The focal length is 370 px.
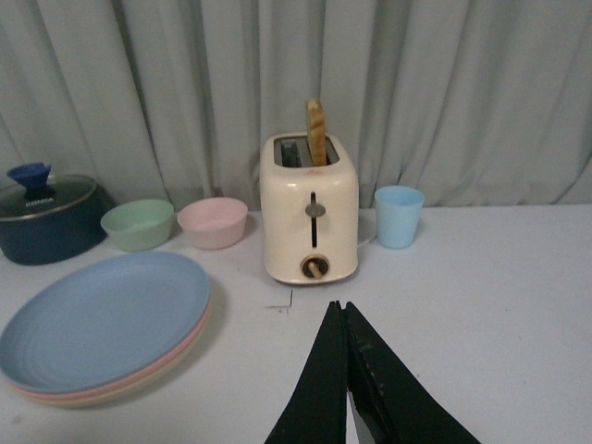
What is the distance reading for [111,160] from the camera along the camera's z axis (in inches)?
25.58

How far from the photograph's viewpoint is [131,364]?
1.314 ft

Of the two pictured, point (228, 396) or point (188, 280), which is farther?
point (188, 280)

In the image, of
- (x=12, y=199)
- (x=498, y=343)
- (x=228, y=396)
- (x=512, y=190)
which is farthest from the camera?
(x=512, y=190)

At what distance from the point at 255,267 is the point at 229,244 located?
7.8 centimetres

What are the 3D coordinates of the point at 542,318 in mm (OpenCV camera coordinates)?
(305, 114, 452)

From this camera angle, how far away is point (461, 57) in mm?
562

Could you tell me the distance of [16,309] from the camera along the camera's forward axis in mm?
504

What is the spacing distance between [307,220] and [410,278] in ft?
0.608

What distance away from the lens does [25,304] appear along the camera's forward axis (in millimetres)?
447

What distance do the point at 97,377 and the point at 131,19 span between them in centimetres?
49.3

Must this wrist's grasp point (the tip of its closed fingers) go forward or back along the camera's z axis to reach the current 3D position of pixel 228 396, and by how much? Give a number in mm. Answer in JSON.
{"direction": "forward", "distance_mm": 266}

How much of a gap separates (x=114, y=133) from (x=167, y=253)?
25.4 cm

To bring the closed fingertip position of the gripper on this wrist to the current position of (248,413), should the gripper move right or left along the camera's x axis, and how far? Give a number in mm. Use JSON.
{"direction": "left", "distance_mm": 54}

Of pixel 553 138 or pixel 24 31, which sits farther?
pixel 553 138

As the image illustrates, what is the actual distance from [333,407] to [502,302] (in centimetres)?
49.8

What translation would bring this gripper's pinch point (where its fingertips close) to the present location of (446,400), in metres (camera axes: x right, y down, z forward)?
(0.140, 0.150, 0.261)

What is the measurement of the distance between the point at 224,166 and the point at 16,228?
0.329 m

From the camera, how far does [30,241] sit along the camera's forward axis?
0.563 m

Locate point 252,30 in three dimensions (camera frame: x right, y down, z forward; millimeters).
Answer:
(-65, -291, 544)

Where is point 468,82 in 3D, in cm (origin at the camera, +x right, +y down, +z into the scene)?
(27.2, -22.8, 57.9)

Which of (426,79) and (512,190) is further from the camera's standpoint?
(512,190)

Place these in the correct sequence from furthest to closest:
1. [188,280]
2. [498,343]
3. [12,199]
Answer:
[12,199]
[188,280]
[498,343]

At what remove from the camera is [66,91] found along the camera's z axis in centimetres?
59.7

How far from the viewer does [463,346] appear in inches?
16.48

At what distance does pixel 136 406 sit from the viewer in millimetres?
363

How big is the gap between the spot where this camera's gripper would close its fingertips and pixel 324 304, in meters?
0.391
